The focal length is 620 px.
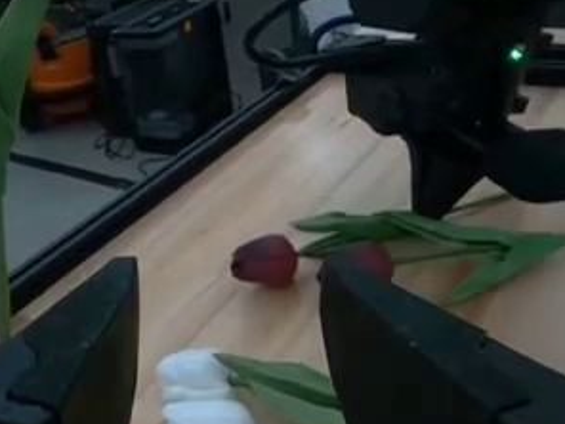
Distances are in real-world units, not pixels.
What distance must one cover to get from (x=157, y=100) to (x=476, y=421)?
8.246 feet

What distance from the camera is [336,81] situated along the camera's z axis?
750 mm

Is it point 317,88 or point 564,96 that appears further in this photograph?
point 317,88

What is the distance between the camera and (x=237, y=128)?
2.115 ft

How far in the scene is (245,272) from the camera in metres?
0.418

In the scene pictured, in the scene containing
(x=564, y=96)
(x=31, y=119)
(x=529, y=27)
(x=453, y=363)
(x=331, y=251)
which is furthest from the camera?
(x=31, y=119)

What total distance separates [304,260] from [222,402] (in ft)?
0.511

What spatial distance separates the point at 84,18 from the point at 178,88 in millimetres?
763

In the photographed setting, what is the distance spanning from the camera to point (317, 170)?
56.6 cm

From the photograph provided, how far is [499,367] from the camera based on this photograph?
72 millimetres

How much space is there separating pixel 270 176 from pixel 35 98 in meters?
2.553

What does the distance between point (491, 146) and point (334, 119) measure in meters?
0.292

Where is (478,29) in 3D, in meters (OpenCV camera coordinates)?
(0.106, -0.101, 0.356)

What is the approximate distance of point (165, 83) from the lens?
2.414 metres

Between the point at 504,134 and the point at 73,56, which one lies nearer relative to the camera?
the point at 504,134

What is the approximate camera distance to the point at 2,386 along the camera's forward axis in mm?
60

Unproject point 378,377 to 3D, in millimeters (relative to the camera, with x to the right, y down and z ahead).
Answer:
(12, 22, 86)

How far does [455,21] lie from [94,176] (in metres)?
2.207

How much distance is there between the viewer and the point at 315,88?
736 mm

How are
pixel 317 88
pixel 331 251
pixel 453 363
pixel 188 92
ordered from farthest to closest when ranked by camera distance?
pixel 188 92 → pixel 317 88 → pixel 331 251 → pixel 453 363

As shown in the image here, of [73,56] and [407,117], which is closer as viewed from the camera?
[407,117]

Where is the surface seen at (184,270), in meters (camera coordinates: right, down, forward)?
(-0.074, 0.043, 0.457)

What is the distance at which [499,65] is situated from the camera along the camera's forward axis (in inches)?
14.59
